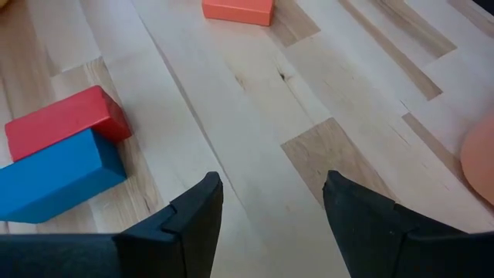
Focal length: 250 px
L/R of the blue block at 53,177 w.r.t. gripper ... Left
